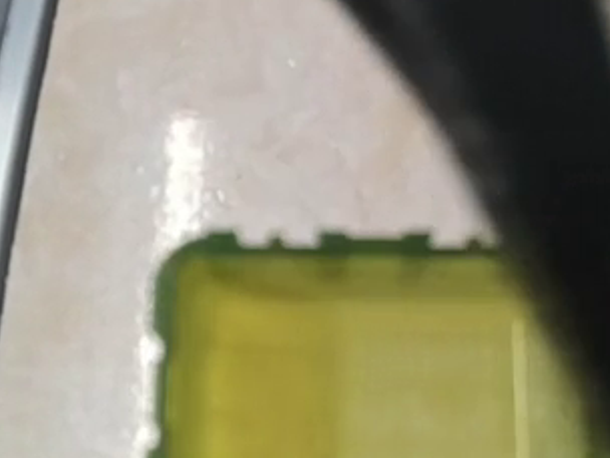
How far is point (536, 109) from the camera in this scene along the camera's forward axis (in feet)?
0.170

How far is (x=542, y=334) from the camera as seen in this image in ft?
0.268

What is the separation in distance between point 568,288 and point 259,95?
24.7cm

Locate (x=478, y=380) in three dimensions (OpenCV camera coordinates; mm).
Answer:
(14, 12, 81)

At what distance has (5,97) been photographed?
12.25 inches

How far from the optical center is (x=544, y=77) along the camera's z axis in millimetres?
51

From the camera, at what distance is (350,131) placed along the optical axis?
288 millimetres

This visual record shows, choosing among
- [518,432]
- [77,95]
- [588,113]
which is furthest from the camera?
[77,95]

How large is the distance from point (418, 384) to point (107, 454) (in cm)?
20.2

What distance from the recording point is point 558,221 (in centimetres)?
5.4

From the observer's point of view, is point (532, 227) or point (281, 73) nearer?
point (532, 227)

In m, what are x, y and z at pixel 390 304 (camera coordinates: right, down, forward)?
(0.007, 0.006, 0.083)

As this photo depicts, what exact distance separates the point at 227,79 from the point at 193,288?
0.221 meters

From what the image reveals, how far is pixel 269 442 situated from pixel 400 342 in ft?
0.043

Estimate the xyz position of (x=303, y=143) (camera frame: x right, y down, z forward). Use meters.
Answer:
(0.000, -0.024, 0.289)

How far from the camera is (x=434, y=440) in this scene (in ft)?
0.262

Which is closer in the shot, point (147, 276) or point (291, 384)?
point (291, 384)

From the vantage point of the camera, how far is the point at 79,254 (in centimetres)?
28.9

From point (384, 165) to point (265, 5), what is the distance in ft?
0.216

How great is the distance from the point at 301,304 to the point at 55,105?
24.0 centimetres

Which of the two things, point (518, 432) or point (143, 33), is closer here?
point (518, 432)

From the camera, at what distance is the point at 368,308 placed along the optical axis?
0.083 m

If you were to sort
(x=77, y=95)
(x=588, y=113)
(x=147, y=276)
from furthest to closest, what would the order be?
(x=77, y=95)
(x=147, y=276)
(x=588, y=113)
